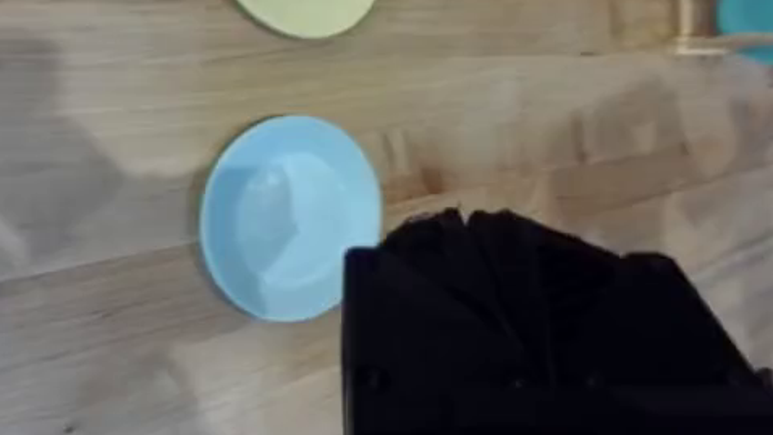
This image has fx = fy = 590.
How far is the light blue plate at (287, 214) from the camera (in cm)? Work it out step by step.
Real span ≈ 11.4 cm
Opposite edges: (233, 304), (340, 128)
Span in pixels = sqrt((340 - 233)^2 + (304 - 128)^2) = 206 px
Depth = focal length * real span / span in pixels = 590 * 11.4 / 206 = 32.7 cm
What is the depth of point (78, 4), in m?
0.267
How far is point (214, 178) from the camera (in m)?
0.302
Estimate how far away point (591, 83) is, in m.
0.491
